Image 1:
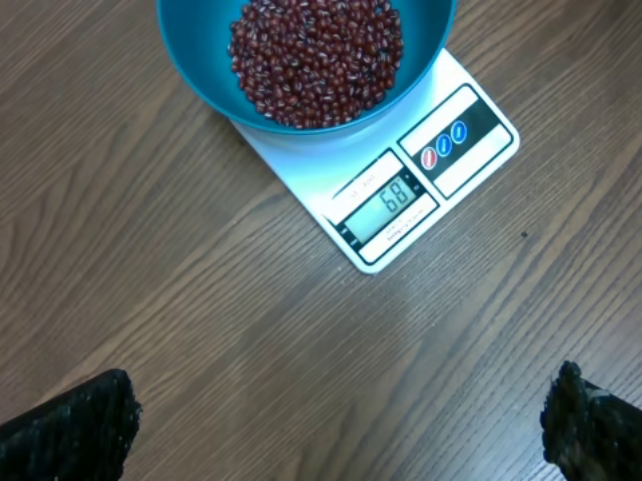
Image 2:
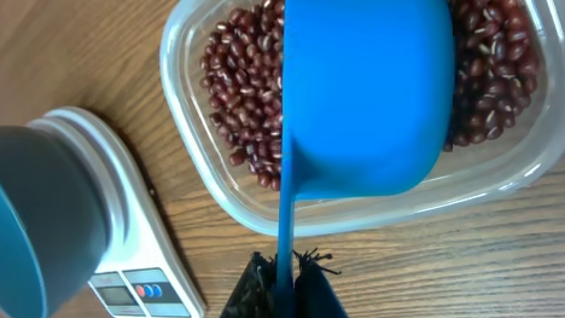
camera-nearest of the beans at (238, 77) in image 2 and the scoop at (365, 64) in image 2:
scoop
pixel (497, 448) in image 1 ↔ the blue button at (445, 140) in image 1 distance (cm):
22
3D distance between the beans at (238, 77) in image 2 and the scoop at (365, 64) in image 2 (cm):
9
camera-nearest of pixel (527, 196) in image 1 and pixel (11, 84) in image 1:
pixel (527, 196) in image 1
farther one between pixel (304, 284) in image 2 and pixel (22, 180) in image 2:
pixel (22, 180) in image 2
